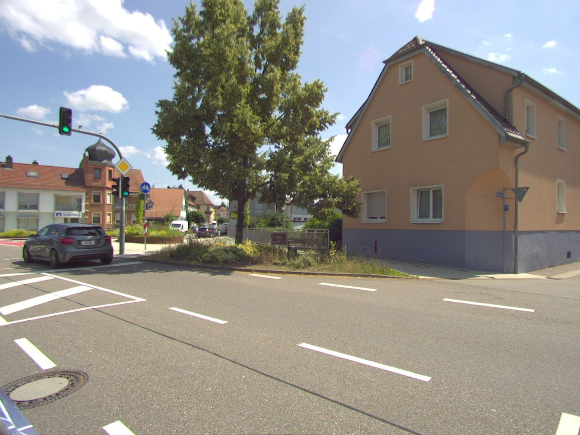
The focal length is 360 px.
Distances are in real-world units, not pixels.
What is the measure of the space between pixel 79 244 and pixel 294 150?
7.83m

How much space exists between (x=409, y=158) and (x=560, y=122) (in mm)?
7808

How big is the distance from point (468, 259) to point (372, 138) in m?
6.81

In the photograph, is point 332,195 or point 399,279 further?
point 332,195

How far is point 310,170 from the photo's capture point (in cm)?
1441

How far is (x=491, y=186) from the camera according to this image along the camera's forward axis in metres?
13.3

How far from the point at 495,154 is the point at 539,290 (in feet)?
17.9

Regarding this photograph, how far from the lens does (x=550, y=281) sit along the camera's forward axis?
11.4 m

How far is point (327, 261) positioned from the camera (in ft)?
40.0

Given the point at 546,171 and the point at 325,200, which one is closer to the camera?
the point at 325,200

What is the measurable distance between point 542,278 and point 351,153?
941cm

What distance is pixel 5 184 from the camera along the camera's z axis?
4361cm

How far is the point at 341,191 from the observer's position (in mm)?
13566

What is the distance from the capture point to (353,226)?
17.9 m

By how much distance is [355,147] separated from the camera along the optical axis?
703 inches

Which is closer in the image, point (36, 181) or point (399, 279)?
point (399, 279)

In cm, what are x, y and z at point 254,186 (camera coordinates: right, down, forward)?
(-174, -149, 1763)

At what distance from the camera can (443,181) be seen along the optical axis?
14222 mm

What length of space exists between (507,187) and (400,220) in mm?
4164

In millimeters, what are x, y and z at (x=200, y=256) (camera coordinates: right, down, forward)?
(-3173, 1356, 12715)

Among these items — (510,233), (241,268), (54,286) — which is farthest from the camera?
(510,233)

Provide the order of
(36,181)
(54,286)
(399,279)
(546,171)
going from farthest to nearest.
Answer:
(36,181) → (546,171) → (399,279) → (54,286)

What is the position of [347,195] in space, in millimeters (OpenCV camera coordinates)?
(2055, -767, 13072)
